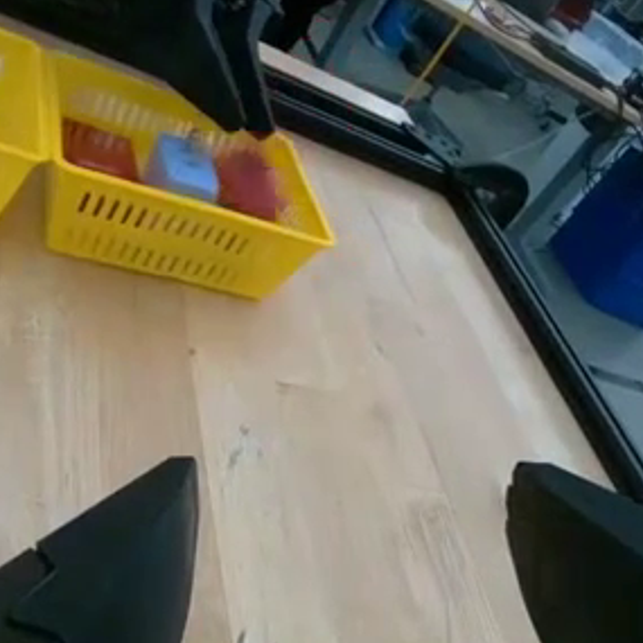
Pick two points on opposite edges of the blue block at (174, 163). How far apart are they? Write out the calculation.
Actual size ≈ 3.7 cm
Edge pixels: (150, 155), (216, 177)
Size in the image = √((216 − 150)² + (177 − 155)²) = 70 px
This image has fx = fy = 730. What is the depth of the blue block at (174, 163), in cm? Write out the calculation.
Distance = focal length × actual size / size in the image = 730 × 3.7 / 70 = 38.6 cm
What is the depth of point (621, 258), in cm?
297.8
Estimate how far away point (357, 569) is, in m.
0.317
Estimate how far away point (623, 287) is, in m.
3.053
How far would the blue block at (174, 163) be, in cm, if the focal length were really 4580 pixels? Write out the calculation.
Distance = focal length × actual size / size in the image = 4580 × 3.7 / 70 = 242.1 cm
